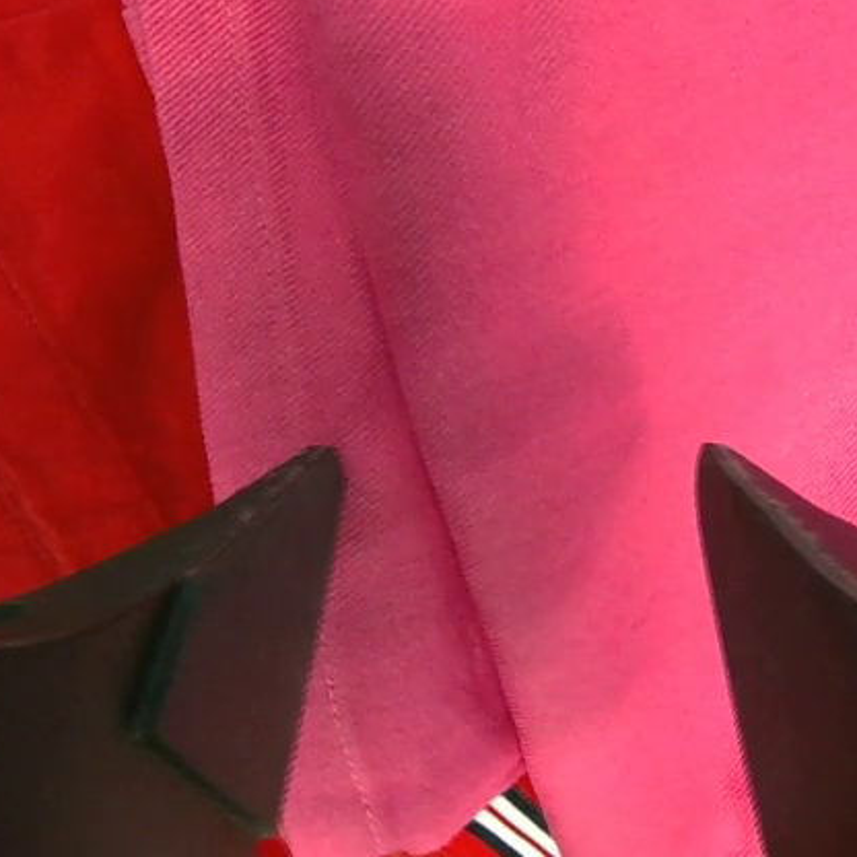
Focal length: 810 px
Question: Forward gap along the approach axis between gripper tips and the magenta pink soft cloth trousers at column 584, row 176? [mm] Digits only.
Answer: 41

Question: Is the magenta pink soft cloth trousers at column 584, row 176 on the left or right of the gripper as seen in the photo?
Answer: right

